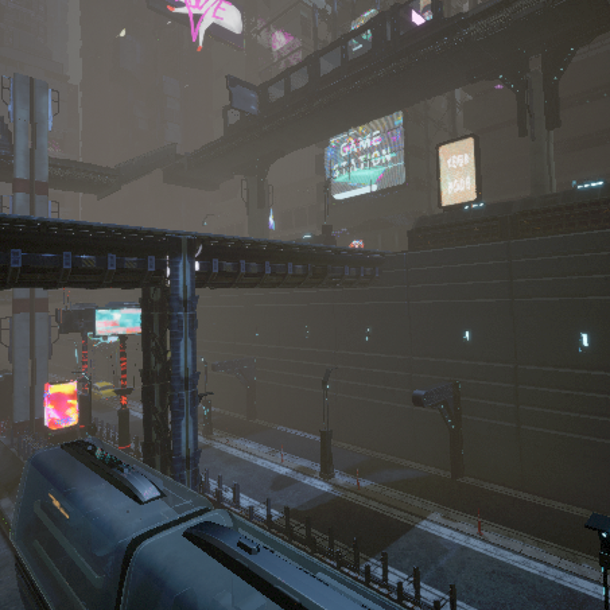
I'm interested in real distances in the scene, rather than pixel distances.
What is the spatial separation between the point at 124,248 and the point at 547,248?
17603 mm

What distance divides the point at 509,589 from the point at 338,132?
104 ft

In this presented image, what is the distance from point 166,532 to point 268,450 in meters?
19.2

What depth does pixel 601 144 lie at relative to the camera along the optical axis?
26.6 m

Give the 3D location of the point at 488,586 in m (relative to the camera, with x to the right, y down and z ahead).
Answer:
(5.96, 9.02, 13.99)

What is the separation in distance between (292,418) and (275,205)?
108ft

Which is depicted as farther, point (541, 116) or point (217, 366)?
point (217, 366)

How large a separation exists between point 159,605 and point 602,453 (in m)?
17.4

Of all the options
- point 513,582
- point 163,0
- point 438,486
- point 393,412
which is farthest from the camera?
point 163,0

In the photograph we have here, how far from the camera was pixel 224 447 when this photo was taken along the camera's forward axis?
29.2 meters

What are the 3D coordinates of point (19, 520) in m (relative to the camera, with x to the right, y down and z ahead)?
(-8.94, 6.76, 14.99)

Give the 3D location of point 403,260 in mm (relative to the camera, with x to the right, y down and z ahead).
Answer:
(5792, -2633, 24508)

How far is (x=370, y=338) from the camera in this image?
26803 mm

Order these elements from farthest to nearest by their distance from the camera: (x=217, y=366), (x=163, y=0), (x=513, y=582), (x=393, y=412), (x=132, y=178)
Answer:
(x=163, y=0) > (x=132, y=178) > (x=217, y=366) > (x=393, y=412) > (x=513, y=582)

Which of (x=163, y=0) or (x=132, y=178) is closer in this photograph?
(x=132, y=178)

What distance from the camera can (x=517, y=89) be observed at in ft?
74.7

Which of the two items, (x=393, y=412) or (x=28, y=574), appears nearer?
(x=28, y=574)

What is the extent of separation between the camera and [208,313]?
40.8 m

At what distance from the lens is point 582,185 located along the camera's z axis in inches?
755

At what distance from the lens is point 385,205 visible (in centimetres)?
3835

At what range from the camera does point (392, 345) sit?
25.6m

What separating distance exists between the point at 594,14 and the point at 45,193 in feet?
125

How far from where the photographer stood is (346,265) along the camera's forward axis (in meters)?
23.3
